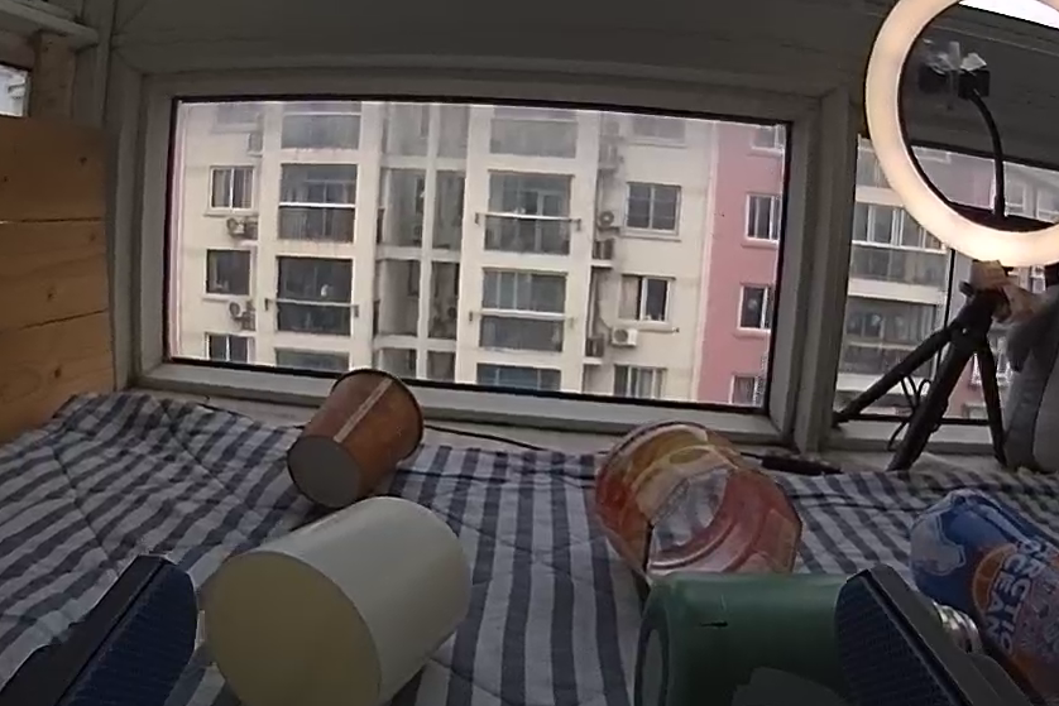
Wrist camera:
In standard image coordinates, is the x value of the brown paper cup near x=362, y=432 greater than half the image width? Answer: no
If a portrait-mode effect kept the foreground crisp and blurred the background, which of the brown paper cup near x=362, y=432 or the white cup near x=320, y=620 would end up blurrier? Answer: the brown paper cup
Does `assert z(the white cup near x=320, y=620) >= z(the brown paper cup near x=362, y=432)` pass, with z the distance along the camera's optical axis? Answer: no
